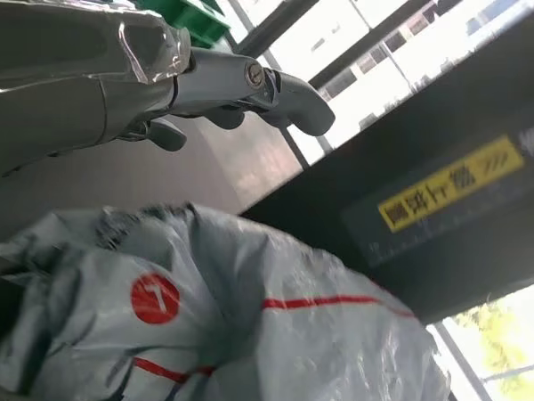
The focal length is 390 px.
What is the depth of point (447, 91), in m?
0.262
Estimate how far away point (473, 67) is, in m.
0.253
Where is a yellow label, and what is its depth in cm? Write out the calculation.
Location: (474, 171)
Edge pixels: (442, 169), (459, 199)
Span in pixels = sqrt((459 - 442)**2 + (199 - 169)**2) = 34 px
Real span ~ 2.4 cm
Depth = focal length * real span / span in pixels = 390 * 2.4 / 34 = 27.5 cm
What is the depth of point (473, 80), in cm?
25.4
